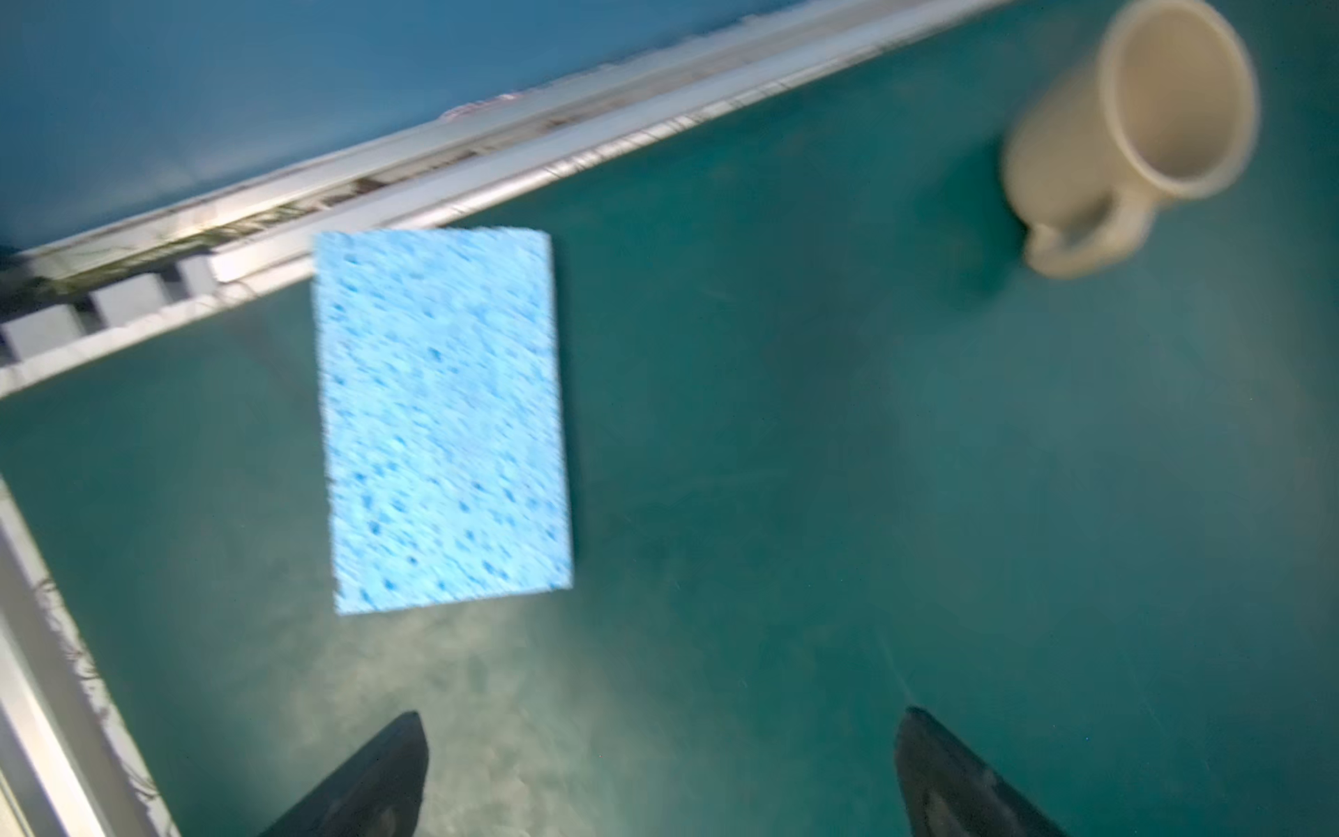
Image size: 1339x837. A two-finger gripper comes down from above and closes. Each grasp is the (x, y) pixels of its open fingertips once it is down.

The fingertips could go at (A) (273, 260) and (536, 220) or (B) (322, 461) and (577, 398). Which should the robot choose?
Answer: B

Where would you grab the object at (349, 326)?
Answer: [[317, 427], [580, 409]]

